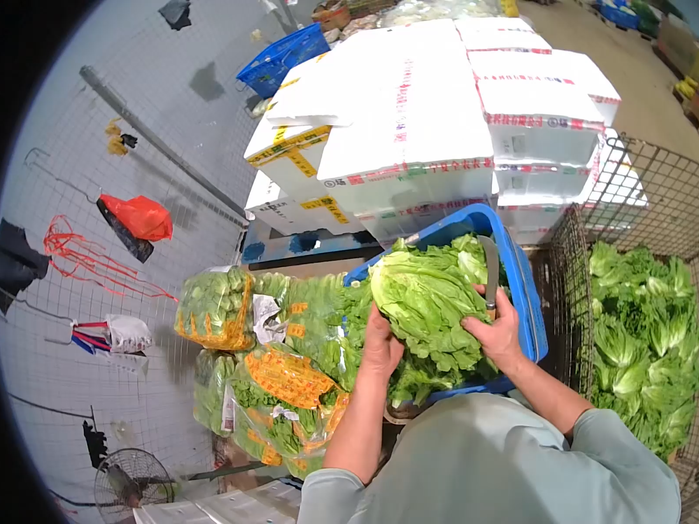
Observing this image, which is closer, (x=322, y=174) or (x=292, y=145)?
(x=322, y=174)

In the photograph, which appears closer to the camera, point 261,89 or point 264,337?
point 264,337

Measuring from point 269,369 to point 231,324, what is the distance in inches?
14.31

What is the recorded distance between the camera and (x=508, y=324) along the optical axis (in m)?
0.33

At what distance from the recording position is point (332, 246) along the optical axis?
1.71m

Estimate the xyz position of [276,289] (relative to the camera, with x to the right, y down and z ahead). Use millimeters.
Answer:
(-395, 140, 1402)

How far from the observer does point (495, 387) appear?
0.50 meters

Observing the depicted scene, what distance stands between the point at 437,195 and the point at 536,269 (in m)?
0.97

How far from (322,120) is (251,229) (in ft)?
5.11

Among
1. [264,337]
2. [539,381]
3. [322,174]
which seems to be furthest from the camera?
[264,337]

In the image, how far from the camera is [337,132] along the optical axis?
29.93 inches

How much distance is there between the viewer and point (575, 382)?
0.61 meters

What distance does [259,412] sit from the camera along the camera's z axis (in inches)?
46.56

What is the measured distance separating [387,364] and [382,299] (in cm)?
10.9

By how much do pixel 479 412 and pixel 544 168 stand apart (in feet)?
2.56

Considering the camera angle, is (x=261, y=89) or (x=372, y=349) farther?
(x=261, y=89)

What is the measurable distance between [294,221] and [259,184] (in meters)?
0.35

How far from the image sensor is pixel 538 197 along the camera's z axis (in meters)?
0.78

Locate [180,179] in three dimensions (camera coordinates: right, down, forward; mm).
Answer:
(-1194, -573, 1522)

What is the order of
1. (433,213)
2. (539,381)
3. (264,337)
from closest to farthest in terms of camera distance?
(539,381), (433,213), (264,337)

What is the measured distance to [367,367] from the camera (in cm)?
39.5

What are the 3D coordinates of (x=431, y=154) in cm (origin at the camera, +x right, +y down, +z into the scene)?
(18.6, -26.2, 58.9)

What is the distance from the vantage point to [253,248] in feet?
6.93
